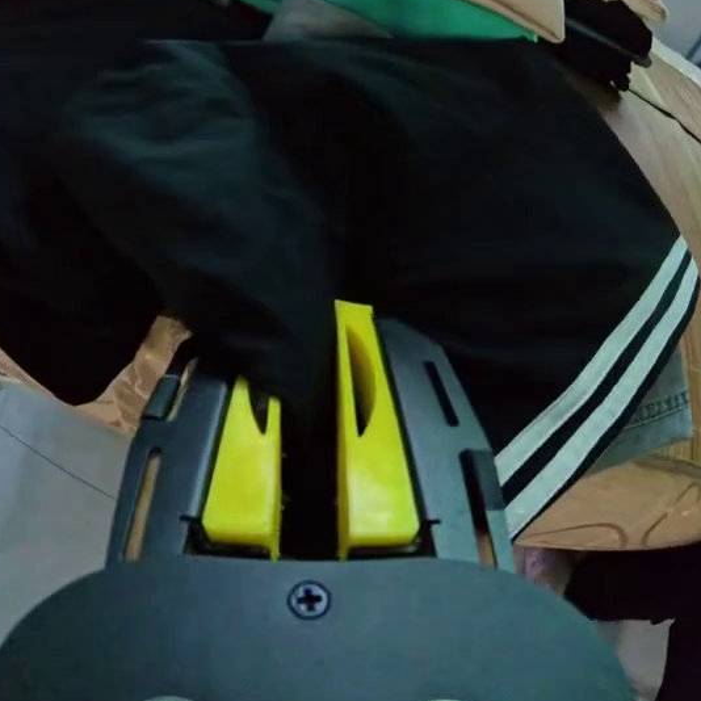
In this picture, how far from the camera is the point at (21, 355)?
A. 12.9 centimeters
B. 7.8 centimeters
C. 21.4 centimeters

A

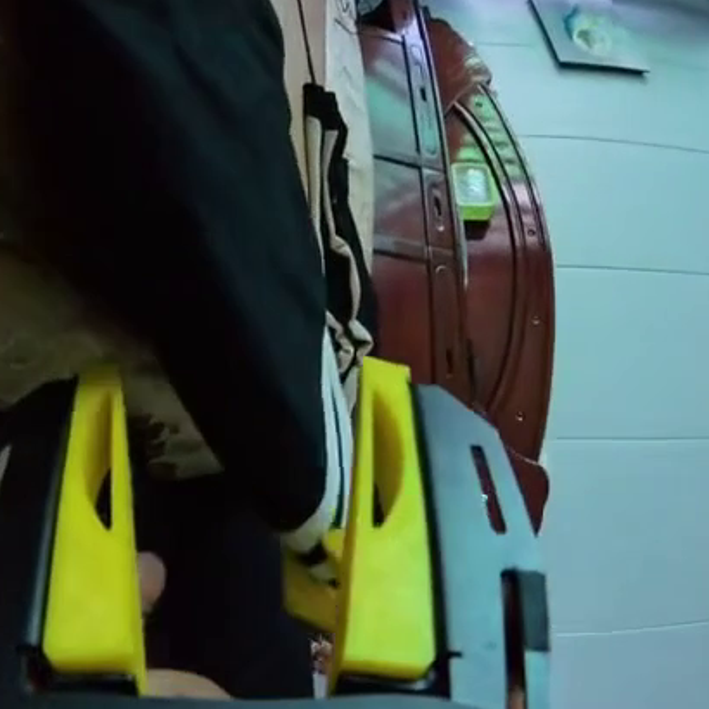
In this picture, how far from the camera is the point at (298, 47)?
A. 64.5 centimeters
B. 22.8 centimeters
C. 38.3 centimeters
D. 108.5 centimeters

A

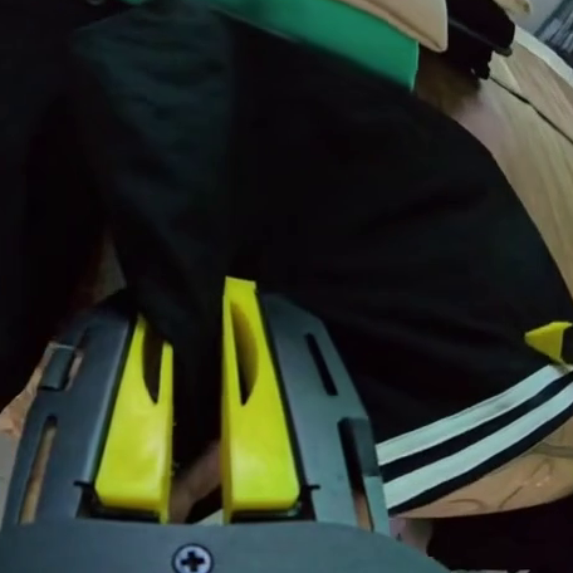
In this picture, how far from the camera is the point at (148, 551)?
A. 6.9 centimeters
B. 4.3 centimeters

B

